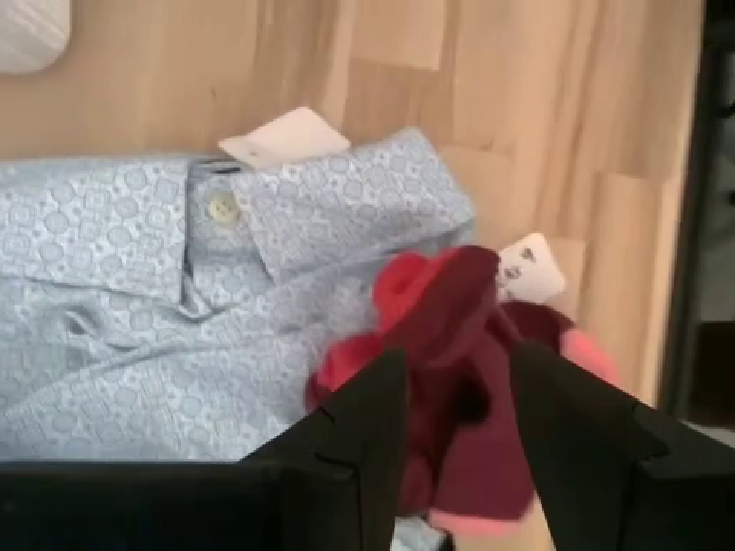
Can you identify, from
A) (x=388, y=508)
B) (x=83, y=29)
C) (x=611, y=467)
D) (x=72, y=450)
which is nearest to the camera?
(x=611, y=467)

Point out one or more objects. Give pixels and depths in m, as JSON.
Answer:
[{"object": "light-blue shirt", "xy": [115, 291], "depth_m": 0.185}, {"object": "white tag", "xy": [532, 274], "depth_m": 0.250}]

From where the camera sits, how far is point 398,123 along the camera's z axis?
0.24m

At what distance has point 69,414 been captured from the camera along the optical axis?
18.2 centimetres

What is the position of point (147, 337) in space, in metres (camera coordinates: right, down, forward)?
(-0.079, 0.022, 0.185)

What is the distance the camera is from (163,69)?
0.758 feet

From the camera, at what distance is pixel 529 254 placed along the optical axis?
249 millimetres

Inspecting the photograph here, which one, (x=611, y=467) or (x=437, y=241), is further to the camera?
(x=437, y=241)

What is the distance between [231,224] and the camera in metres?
0.20

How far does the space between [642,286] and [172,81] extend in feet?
0.84

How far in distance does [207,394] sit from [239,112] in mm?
128

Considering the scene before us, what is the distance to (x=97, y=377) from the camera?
184 millimetres

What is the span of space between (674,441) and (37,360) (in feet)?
0.66

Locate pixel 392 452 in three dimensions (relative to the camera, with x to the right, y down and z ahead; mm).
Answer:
(5, 31, 87)

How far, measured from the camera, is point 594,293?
0.833ft

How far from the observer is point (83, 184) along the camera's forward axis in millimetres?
184

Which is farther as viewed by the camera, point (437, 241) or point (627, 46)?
point (627, 46)

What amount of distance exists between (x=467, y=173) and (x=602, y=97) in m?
0.08
